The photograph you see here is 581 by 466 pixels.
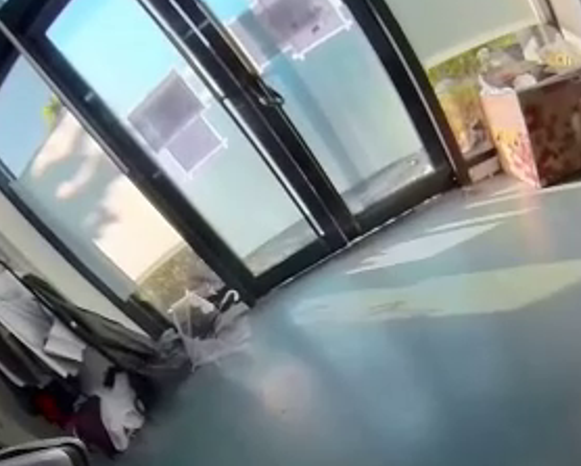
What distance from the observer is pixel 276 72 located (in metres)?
1.762

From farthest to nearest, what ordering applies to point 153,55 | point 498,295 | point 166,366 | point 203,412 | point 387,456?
point 166,366 → point 153,55 → point 203,412 → point 498,295 → point 387,456

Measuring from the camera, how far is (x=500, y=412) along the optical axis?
0.622 m

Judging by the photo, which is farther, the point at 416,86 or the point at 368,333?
the point at 416,86

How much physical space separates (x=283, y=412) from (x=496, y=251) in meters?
1.121

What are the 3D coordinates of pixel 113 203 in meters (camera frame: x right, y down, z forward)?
(-1.201, -0.245, 2.124)

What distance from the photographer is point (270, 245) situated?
2150 millimetres

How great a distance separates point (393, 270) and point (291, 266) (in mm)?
839

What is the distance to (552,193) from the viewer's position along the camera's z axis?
125.6 cm

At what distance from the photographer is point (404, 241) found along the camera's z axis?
1701mm

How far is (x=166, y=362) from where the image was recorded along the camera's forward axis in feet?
6.629

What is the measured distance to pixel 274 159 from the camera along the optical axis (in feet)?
6.258

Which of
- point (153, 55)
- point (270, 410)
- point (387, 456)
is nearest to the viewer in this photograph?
point (387, 456)

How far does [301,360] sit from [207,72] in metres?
1.599

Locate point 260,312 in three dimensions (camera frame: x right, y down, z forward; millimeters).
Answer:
(-212, 526, 2096)

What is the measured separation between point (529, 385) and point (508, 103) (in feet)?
4.156

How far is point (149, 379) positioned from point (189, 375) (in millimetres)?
347

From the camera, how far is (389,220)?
6.579ft

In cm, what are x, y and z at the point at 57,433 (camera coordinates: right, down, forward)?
(-218.4, 161.6, 215.3)

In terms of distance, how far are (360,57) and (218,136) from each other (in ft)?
2.931

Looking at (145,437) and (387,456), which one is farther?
(145,437)

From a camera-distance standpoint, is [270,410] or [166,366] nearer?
[270,410]

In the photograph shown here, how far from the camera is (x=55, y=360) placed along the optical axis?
1696 millimetres
